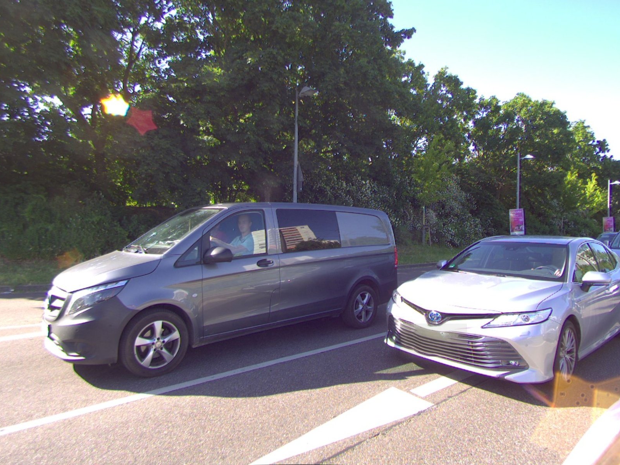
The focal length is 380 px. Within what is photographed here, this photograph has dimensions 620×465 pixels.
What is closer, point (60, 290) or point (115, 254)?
point (60, 290)

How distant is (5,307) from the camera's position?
280 inches

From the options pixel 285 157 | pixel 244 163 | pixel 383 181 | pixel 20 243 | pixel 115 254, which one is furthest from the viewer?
pixel 383 181

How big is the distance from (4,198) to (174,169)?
19.4 feet

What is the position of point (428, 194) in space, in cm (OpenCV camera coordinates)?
(691, -212, 2263)

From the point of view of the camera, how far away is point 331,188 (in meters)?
20.0

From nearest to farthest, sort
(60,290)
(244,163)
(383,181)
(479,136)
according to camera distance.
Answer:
1. (60,290)
2. (244,163)
3. (383,181)
4. (479,136)

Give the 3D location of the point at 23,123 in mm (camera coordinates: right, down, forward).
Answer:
(-10114, -3696, 13307)

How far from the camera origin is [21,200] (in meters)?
13.4

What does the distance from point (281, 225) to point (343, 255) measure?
114cm

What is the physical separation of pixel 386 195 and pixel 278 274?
18740 mm

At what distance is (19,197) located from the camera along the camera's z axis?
12991 millimetres

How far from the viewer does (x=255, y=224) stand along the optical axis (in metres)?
5.21

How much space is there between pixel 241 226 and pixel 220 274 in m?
0.90

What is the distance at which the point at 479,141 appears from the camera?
28.3m

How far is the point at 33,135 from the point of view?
1334 centimetres

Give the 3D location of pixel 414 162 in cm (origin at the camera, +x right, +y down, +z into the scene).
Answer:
(692, -447, 2547)

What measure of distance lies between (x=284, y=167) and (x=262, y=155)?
2.24 m

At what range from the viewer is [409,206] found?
25117 millimetres

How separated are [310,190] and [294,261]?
49.0 feet

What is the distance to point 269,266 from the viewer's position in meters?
4.81

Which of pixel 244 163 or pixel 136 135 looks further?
pixel 244 163
